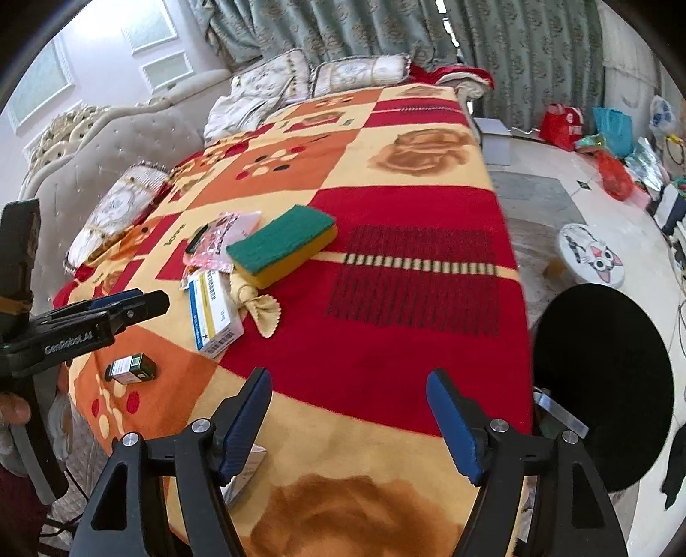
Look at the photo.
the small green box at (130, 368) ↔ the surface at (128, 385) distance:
4.2 centimetres
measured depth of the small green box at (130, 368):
21.4 centimetres
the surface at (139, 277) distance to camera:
36.7 centimetres
